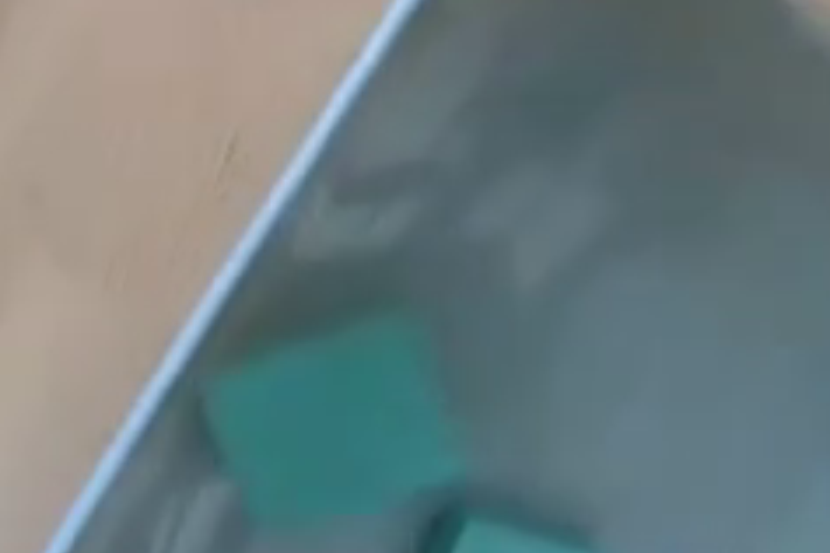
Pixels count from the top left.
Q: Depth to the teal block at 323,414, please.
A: 18.4 cm
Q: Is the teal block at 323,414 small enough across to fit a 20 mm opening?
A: no
